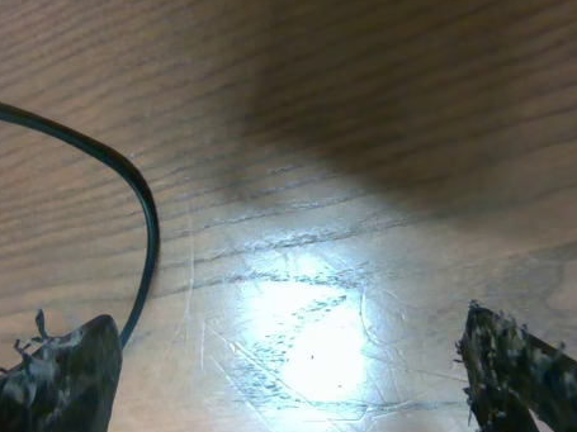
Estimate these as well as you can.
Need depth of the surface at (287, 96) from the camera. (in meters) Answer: 0.13 m from the camera.
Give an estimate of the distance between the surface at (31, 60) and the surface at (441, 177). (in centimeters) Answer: I'd say 14 cm.
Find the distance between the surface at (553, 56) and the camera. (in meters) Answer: 0.11 m or so.
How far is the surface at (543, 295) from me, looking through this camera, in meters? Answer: Somewhere near 0.13 m.
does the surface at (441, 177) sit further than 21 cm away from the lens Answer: no
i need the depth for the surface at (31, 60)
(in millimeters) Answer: 140 mm, roughly.
